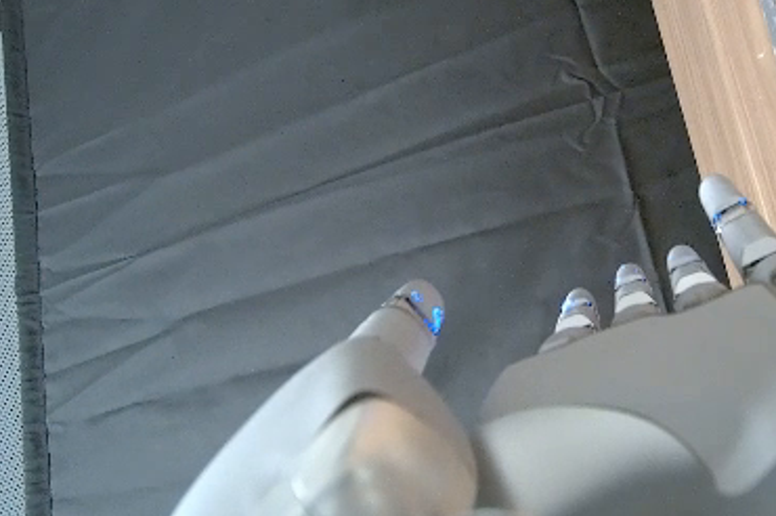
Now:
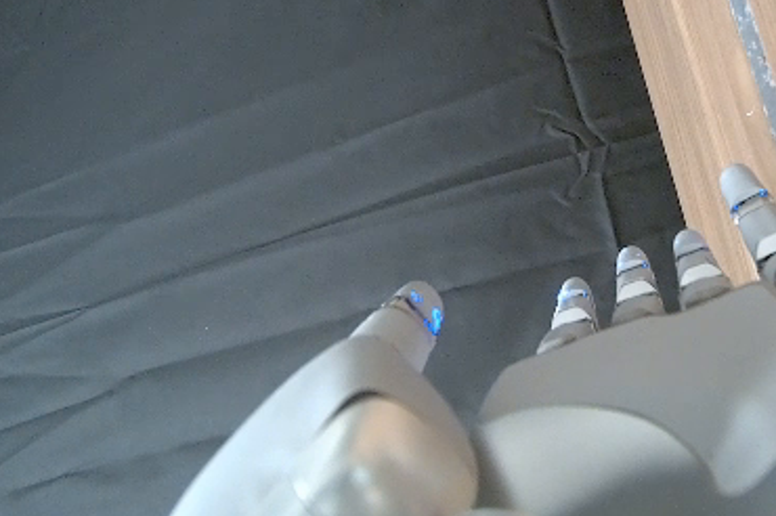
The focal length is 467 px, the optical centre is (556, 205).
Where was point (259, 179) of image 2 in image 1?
[286, 132]
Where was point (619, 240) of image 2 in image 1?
[633, 184]
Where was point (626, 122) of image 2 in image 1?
[639, 67]
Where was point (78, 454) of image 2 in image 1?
[143, 385]
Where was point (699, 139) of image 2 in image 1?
[711, 82]
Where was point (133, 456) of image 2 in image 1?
[192, 387]
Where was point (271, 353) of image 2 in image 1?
[309, 294]
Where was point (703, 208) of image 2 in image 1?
[714, 150]
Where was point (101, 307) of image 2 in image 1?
[150, 255]
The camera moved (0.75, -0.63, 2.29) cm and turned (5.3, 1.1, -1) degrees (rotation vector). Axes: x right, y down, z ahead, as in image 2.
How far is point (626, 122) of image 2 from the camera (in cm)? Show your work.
Same point in image 1: (639, 67)
Lens distortion: small, but non-square pixels can throw off triangulation
Depth ≈ 52.9 cm
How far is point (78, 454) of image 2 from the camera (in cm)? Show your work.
Same point in image 1: (143, 385)
Lens distortion: small, but non-square pixels can throw off triangulation
Depth ≈ 49.9 cm
